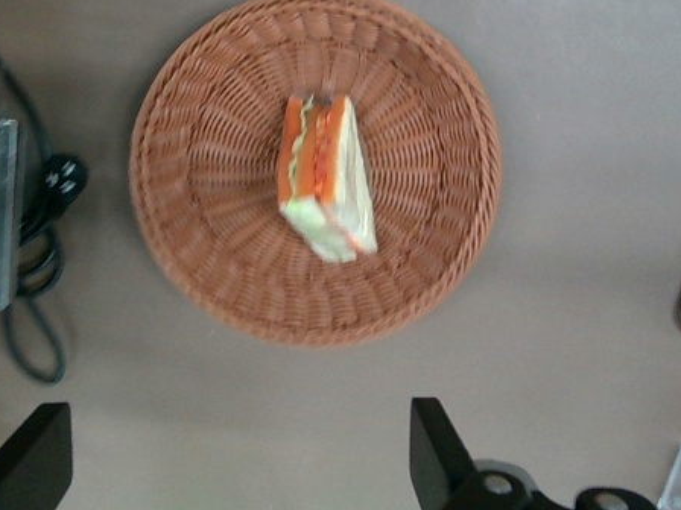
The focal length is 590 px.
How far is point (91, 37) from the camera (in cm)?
48.6
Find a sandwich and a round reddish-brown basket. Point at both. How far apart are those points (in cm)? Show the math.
Sandwich: pixel (323, 181), depth ≈ 39.9 cm
Round reddish-brown basket: pixel (218, 234), depth ≈ 52.0 cm
Difference in the image plane ≈ 10.4 cm
Depth difference = 52.0 - 39.9 = 12.1 cm
Total distance = sqrt(difference in the image plane^2 + depth difference^2) = sqrt(10.4^2 + 12.1^2) = 16.0 cm
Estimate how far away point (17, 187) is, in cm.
43.8
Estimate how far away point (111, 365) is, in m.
0.565
